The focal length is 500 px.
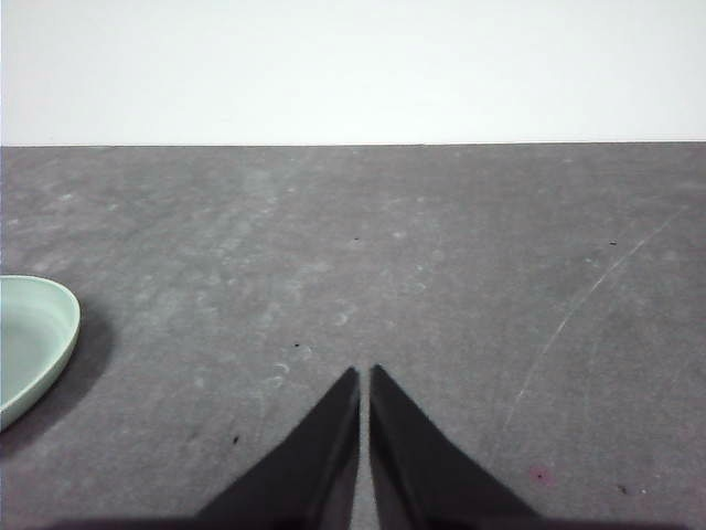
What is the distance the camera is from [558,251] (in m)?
0.440

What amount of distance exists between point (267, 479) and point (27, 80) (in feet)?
2.815

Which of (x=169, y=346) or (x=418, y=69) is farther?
(x=418, y=69)

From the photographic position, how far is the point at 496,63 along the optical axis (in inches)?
25.59

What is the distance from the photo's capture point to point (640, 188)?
54.9 cm

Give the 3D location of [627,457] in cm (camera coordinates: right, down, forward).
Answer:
(13.5, 9.9, 25.5)

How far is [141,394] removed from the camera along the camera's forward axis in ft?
1.015

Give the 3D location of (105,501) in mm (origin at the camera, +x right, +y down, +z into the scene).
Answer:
(-127, 118, 246)

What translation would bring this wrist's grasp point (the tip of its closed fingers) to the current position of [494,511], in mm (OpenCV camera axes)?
(17, 4, -56)

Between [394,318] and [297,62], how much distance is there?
45.2 cm

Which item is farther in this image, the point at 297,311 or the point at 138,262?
the point at 138,262

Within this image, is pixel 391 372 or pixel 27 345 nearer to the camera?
pixel 391 372

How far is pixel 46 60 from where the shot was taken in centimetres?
70.7

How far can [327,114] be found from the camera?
0.706 metres

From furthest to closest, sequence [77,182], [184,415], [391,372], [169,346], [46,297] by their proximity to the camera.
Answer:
[77,182] > [46,297] > [169,346] > [391,372] > [184,415]

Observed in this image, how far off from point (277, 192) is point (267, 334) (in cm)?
27.0

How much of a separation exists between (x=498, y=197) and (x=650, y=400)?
0.301 m

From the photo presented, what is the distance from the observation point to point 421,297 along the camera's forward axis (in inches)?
15.28

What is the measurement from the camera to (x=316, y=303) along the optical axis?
1.274ft

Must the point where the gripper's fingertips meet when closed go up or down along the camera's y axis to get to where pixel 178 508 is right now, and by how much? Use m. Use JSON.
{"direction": "down", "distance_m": 0.089}

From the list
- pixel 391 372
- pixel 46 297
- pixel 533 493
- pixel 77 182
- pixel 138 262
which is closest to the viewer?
pixel 533 493

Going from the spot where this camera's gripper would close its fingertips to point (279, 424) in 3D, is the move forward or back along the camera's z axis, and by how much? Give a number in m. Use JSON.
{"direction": "forward", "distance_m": 0.161}

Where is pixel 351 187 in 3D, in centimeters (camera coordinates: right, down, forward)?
(-1.3, -9.1, 59.3)

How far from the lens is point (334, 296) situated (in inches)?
15.55

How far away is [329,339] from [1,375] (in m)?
0.213

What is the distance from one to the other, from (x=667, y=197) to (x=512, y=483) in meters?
0.413

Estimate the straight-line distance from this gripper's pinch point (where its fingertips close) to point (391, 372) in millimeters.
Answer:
199
